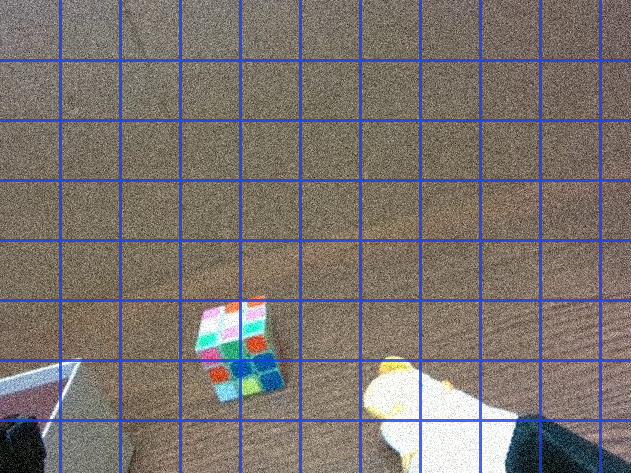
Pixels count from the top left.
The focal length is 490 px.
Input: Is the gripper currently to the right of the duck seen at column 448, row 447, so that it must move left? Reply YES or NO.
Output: NO
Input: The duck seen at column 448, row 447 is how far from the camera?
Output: 23.4 centimeters
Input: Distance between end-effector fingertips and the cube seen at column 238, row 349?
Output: 28.4 centimeters
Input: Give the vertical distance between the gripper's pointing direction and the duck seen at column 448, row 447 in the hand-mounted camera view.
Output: 10.7 centimeters down
